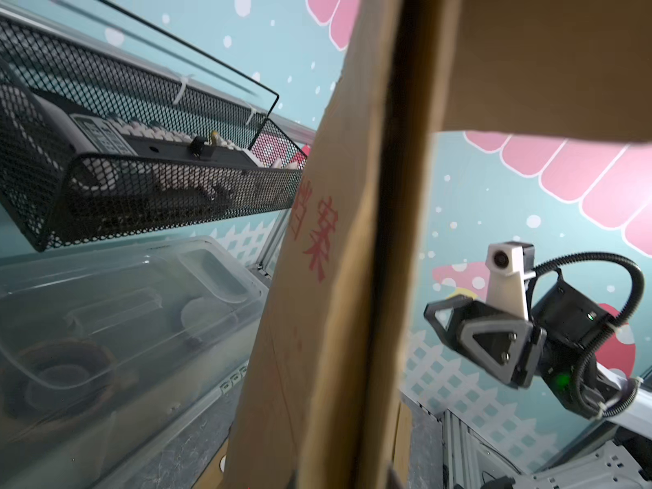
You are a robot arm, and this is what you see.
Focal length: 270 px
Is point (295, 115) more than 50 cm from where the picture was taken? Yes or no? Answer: yes
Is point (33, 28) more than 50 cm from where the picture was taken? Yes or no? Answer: no
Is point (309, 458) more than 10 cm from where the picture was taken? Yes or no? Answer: no
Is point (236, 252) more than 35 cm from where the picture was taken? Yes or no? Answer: yes
